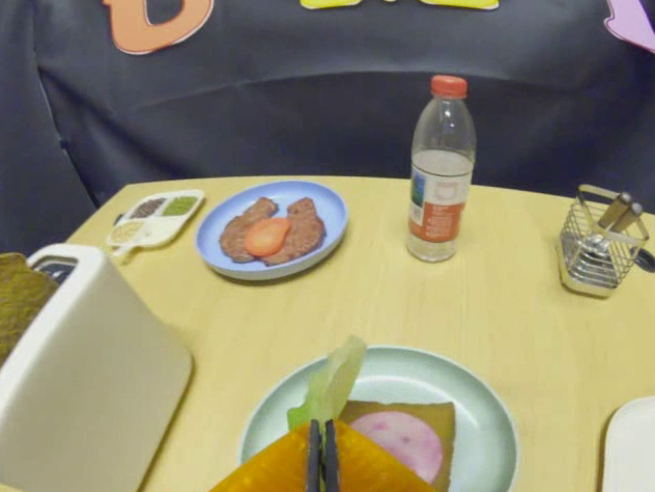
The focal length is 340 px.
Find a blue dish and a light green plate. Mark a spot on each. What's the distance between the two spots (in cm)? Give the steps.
Blue dish: at (284, 191), depth ≈ 49.9 cm
Light green plate: at (408, 375), depth ≈ 25.9 cm
Offset across the image ≈ 28.0 cm
Depth offset = 49.9 - 25.9 = 24.0 cm
Total distance = √(offset across the image² + depth offset²) = √(28.0² + 24.0²) = 36.9 cm
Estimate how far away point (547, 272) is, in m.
0.341
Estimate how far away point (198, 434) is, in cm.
25.2
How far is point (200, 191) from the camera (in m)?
0.543
